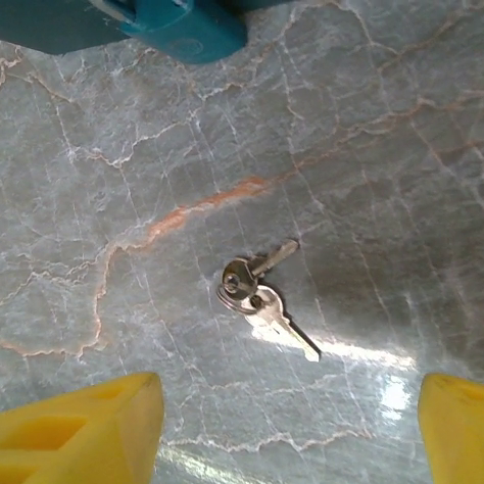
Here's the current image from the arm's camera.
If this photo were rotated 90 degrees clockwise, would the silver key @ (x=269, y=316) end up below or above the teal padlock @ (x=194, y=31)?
Below.

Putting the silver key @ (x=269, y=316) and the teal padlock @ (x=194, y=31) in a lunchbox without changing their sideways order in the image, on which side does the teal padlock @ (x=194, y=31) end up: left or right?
Left.

